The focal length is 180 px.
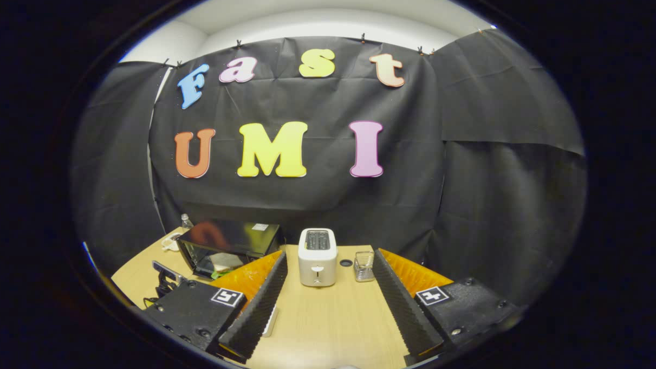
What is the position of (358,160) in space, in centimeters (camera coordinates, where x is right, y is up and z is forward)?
(13.9, 12.6, 78.1)

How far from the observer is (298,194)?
79.3 cm

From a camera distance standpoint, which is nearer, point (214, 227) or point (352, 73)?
point (214, 227)

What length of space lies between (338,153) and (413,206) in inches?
18.99

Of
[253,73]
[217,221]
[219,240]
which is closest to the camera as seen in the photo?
[219,240]

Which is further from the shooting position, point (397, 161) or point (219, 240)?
point (397, 161)

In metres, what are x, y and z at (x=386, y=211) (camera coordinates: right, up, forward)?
(0.286, -0.149, 0.811)

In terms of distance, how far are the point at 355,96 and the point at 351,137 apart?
0.812 feet

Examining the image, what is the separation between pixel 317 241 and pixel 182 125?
103.8cm

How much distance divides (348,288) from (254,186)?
0.647m

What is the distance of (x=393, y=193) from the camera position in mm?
804

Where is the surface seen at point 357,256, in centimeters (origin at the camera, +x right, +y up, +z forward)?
(11.0, -29.3, 57.8)

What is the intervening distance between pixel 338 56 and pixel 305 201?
2.998 feet

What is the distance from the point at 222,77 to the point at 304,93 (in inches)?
21.73

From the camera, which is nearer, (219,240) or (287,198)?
(219,240)

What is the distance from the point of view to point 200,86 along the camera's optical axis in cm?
68.3

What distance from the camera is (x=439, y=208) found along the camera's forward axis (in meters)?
0.799

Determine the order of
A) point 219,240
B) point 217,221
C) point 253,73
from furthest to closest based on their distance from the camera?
point 253,73 → point 217,221 → point 219,240

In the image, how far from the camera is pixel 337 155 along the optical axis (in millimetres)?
781

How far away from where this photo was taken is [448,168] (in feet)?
2.459

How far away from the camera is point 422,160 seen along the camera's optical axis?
2.590 feet

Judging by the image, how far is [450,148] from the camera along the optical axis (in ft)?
2.399

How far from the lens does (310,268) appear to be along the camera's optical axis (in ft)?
1.470
